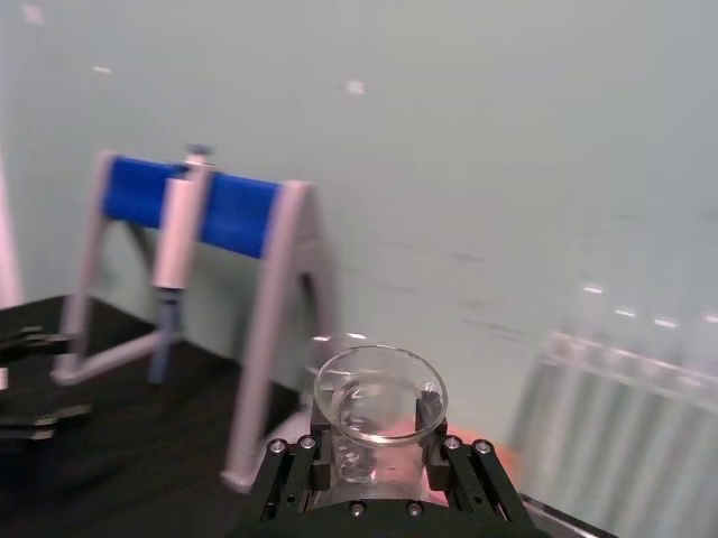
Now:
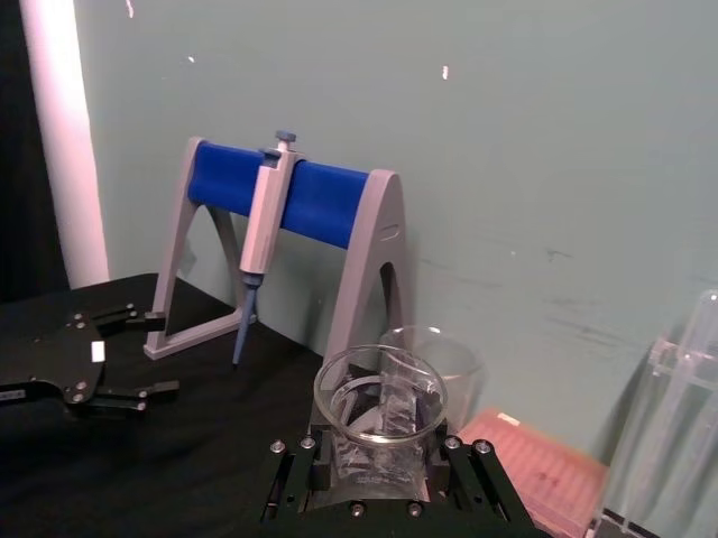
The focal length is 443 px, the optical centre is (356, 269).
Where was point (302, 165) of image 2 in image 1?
[219, 178]
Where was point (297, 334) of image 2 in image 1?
[224, 349]
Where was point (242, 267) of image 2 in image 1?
[157, 282]
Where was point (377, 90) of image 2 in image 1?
[293, 103]
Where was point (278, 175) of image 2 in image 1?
[194, 188]
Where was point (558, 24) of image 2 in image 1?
[455, 45]
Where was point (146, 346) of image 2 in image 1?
[55, 371]
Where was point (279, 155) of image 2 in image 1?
[194, 167]
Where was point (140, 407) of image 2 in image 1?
[47, 435]
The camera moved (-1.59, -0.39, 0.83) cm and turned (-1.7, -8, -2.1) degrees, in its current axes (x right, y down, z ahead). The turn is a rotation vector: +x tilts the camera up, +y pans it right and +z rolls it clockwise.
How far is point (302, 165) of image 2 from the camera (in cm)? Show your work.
Same point in image 1: (219, 178)
Lens distortion: small
Without the rotation = (219, 178) rotated by (1.7, 8, 2.1) degrees = (287, 164)
Disparity in x = 287 − 302 = -15 px
Pixels from centre = 287 − 356 = -69 px
Depth = (focal length × move right − pixels from centre × move ahead) / disparity = (443 × (-1.59) − (-69) × 0.83) / (-15) = (-704.37 − (-57.27)) / (-15) = -647.1 / (-15) = 43.1 cm
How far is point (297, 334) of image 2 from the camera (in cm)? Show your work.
Same point in image 1: (224, 349)
Lens distortion: small
Without the rotation = (224, 349) rotated by (1.7, 8, 2.1) degrees = (287, 330)
Disparity in x = 287 − 297 = -10 px
Pixels from centre = 287 − 356 = -69 px
Depth = (focal length × move right − pixels from centre × move ahead) / disparity = (443 × (-1.59) − (-69) × 0.83) / (-10) = (-704.37 − (-57.27)) / (-10) = -647.1 / (-10) = 64.7 cm
